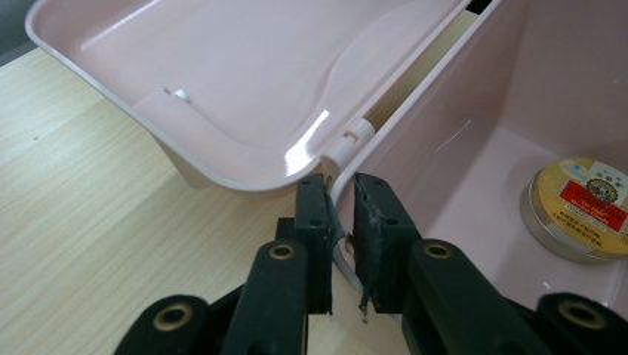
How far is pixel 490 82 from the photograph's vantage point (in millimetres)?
243

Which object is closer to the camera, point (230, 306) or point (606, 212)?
point (230, 306)

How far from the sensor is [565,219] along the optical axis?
20.2cm

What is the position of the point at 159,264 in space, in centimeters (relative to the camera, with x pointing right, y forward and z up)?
(-10.5, 21.7, -5.9)

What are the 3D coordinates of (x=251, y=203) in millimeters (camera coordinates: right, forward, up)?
(-47, 239, -19)

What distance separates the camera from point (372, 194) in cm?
9.1

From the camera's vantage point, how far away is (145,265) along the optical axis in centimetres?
21.7

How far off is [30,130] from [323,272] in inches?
12.83

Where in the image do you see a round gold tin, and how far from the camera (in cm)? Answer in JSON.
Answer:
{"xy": [581, 206], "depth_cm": 20.5}

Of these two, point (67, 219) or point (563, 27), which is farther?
point (67, 219)

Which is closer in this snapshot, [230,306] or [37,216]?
[230,306]

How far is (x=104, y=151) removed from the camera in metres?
0.265

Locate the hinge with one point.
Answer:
[354, 133]

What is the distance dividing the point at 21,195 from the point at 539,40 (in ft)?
1.281

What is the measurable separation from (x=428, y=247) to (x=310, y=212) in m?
0.030

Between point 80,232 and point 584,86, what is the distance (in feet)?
1.192

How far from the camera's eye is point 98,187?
24.8 cm

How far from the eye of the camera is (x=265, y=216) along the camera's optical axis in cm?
23.4

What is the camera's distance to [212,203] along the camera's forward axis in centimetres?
24.0
